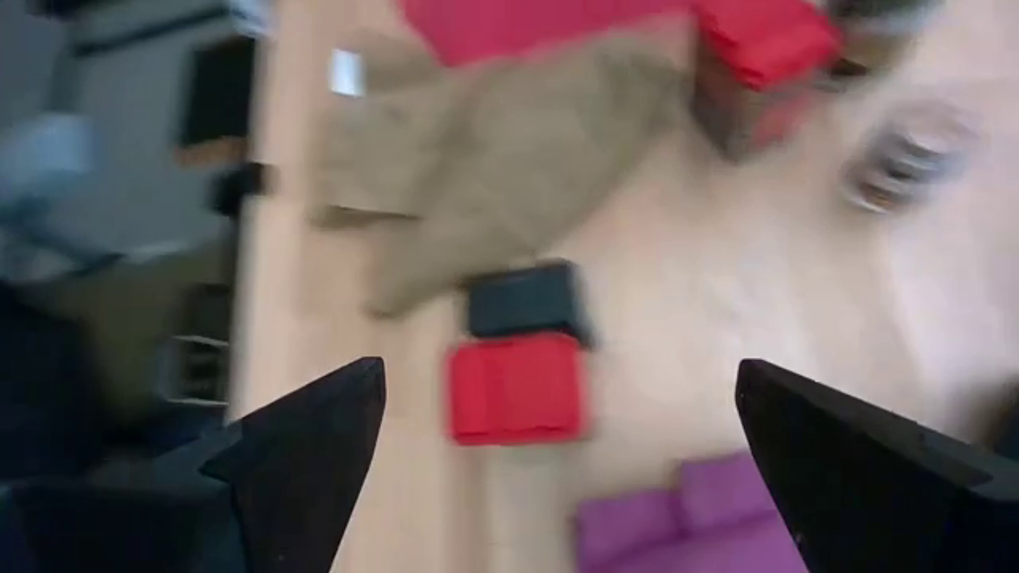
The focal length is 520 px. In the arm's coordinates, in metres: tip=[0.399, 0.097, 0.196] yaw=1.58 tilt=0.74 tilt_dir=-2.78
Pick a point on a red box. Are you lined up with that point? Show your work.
Red box: at (513, 387)
Where the gripper would land if lowered vertically: (640, 432)
Gap right in the picture ~ -0.048 m
Gap up in the picture ~ 0.015 m
Picture right, in the arm's axes = (cos(yaw), sin(yaw)) = (cos(1.58), sin(1.58)) = (-0.009, 1.000)
Picture up, in the arm's axes = (-sin(yaw), cos(yaw)) = (-1.000, -0.009)
Move = gap right * picture right + gap up * picture up = -0.048 * (-0.009, 1.000) + 0.015 * (-1.000, -0.009) = (-0.015, -0.048) m
Target = tip + move = (0.399, 0.097) + (-0.015, -0.048) = (0.384, 0.049) m
Length of the move = sqrt((-0.015)**2 + (-0.048)**2) = 0.050 m
Lined up (within 0.02 m)? 0.050 >= 0.02, so no
